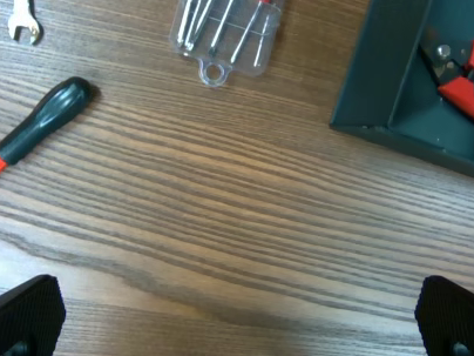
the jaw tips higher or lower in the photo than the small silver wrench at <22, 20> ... lower
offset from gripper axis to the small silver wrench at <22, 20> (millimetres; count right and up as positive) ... -150, 44
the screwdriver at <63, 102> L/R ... left
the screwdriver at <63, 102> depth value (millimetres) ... 253
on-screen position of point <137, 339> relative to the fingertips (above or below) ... below
